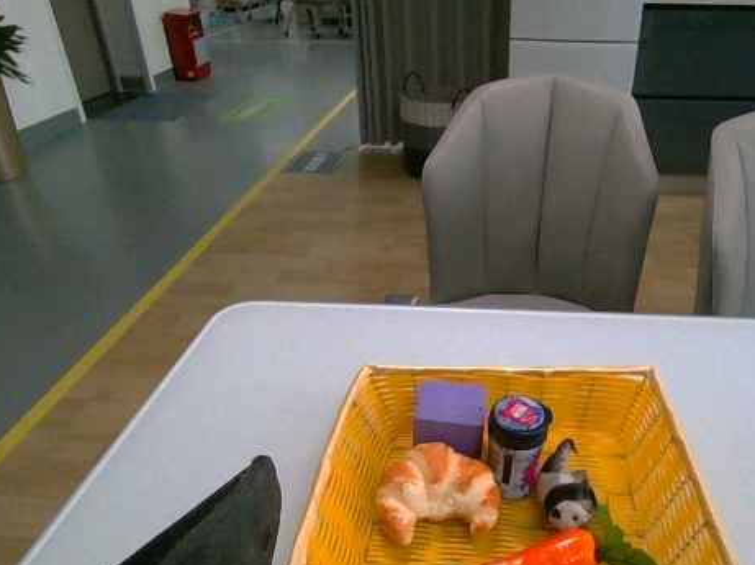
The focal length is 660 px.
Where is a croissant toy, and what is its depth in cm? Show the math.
Pixel: (434, 485)
Edges: (375, 499), (495, 482)
Apparent size = sqrt((495 - 375)^2 + (499 - 482)^2) = 121 px
Physical size ≈ 9.5 cm
Distance = focal length * physical size / apparent size = 660 * 9.5 / 121 = 51.8 cm
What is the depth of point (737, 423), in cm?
66.0
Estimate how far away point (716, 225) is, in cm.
103.4
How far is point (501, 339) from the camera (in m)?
0.803
